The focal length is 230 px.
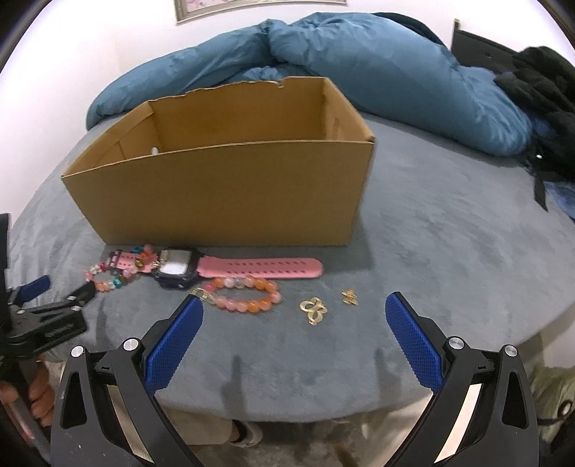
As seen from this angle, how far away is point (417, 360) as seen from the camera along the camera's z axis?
67mm

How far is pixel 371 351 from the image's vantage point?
0.472 ft

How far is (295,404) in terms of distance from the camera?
4.95 inches

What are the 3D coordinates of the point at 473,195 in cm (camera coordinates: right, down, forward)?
(26.9, -5.7, 24.0)

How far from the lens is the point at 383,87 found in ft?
1.10

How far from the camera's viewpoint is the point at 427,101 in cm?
30.7

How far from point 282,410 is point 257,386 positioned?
0.086 ft

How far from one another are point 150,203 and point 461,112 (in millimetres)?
488

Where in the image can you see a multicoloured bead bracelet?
(106, 283)

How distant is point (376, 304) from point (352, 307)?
0.070ft

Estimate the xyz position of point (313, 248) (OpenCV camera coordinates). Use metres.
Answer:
(0.024, 0.014, 0.207)

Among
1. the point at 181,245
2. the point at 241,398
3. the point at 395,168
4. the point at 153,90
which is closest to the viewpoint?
the point at 241,398

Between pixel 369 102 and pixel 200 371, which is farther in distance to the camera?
pixel 369 102

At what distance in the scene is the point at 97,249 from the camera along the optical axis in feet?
0.70

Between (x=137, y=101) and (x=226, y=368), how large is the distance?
69.7 centimetres

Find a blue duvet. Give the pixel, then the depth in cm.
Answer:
[362, 67], 32.7 cm

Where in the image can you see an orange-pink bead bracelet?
[245, 296]

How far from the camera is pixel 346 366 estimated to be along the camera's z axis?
13.8 cm

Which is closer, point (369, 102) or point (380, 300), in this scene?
point (380, 300)

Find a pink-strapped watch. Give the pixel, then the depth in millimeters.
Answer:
(252, 267), 190 millimeters

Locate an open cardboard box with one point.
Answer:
(223,184)

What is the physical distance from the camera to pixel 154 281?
185 millimetres
